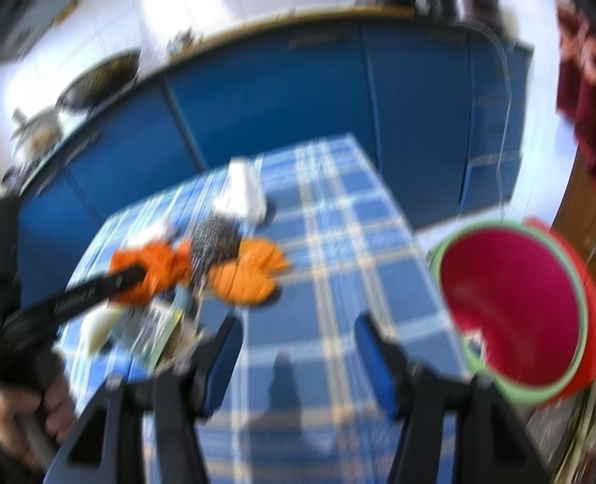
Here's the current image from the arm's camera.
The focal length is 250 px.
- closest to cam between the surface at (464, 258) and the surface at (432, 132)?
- the surface at (464, 258)
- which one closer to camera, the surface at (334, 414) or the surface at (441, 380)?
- the surface at (441, 380)
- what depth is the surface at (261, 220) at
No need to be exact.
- 0.25 m
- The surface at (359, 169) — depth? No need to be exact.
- 0.29 m
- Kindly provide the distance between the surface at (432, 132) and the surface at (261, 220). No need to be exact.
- 0.66 m
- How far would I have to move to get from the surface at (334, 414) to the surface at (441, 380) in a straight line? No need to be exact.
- 0.08 m
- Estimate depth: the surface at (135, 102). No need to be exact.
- 0.42 m
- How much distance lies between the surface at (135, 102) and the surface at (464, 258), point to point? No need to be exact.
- 0.72 m
